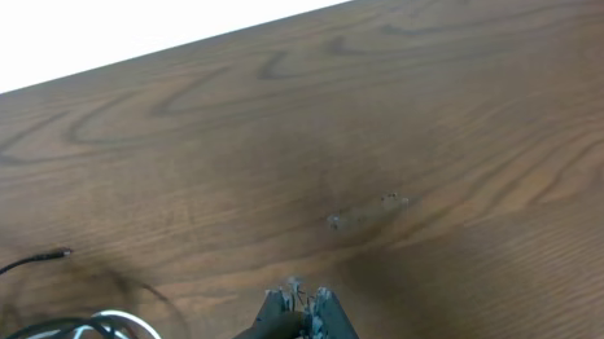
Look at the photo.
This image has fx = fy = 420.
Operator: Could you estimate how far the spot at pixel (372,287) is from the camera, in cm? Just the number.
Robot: 36.6
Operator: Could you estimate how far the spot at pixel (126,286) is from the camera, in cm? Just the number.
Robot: 38.1
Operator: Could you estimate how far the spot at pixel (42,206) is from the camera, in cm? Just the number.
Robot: 43.5
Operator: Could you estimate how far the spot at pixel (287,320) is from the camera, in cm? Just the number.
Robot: 7.9
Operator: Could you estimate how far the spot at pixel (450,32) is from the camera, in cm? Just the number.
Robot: 52.8
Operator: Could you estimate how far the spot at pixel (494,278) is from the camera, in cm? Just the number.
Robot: 36.2
